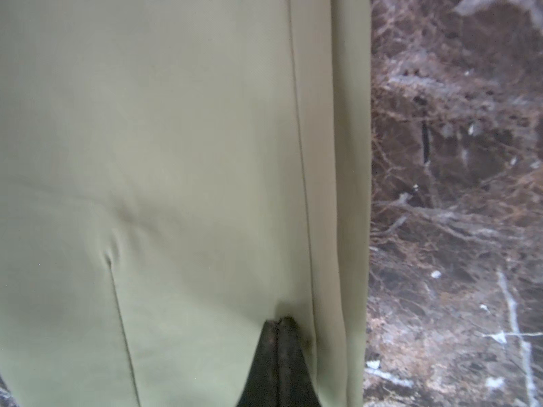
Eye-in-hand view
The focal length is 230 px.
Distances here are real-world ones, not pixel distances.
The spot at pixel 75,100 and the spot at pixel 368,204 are 12.6 centimeters apart.
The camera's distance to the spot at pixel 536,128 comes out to 8.8 centimeters.
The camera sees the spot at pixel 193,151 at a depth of 8.9 centimeters.
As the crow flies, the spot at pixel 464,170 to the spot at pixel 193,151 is 11.4 centimeters.
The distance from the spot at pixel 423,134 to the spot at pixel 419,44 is 3.3 centimeters.
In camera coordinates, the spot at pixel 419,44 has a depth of 8.8 centimeters.
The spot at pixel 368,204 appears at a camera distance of 10.2 centimeters.
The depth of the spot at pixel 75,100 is 9.0 centimeters.
